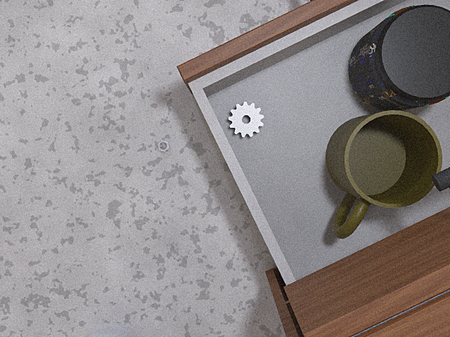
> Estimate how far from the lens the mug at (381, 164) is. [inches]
About 25.6 inches.
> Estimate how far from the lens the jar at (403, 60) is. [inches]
About 20.9 inches.
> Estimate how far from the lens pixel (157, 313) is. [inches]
About 26.3 inches.
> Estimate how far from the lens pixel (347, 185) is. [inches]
About 22.7 inches.
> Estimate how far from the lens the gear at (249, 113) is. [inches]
About 25.1 inches.
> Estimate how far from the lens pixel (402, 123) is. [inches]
About 23.5 inches.
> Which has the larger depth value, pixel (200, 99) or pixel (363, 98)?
Pixel (363, 98).
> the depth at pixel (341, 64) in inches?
About 25.7 inches.
